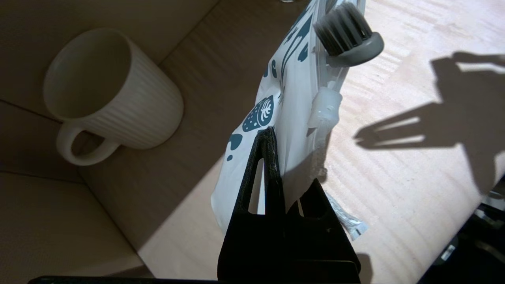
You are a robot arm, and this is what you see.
i need the depth for the toothbrush at (347, 39)
[A] 4.7 cm
[B] 8.1 cm
Answer: [B]
What's the depth of the surface at (254, 23) in this frame?
[A] 90.8 cm
[B] 156.5 cm
[C] 52.6 cm
[D] 30.5 cm
Answer: [D]
Which is farther away in this picture, the surface at (422, 53) or the surface at (30, 41)?
[A] the surface at (30, 41)
[B] the surface at (422, 53)
Answer: [B]
How much distance separates the camera from the surface at (59, 269)?
[A] 8.7 cm
[B] 18.1 cm
[C] 77.5 cm
[D] 37.5 cm
Answer: [B]
How far does the camera sit from the surface at (138, 156)?
[A] 28.8 cm
[B] 17.0 cm
Answer: [A]
What's the range from the camera to the surface at (113, 40)?
[A] 22.7 cm
[B] 65.5 cm
[C] 38.5 cm
Answer: [A]
